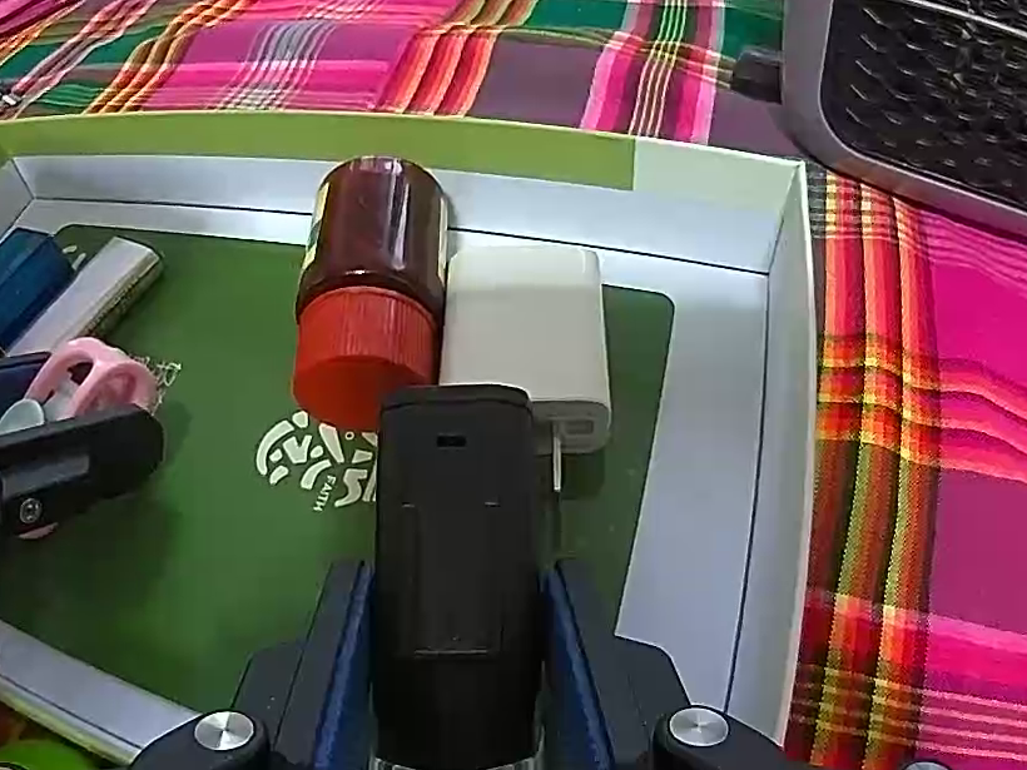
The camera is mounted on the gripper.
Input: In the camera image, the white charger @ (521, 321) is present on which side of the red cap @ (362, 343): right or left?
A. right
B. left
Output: A. right
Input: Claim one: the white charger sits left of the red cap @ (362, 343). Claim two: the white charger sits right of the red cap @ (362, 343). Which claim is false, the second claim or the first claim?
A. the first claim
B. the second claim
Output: A. the first claim
